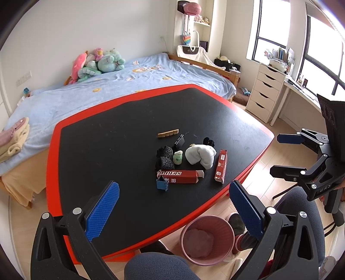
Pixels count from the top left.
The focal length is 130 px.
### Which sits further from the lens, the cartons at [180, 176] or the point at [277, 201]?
the point at [277, 201]

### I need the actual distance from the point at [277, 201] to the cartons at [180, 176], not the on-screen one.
roughly 89.1 cm

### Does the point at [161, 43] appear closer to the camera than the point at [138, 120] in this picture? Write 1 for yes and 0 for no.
0

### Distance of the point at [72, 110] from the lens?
roughly 53.9 cm

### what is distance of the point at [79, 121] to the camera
roughly 38.7 cm

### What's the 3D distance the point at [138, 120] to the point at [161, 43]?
roughly 161.0 cm

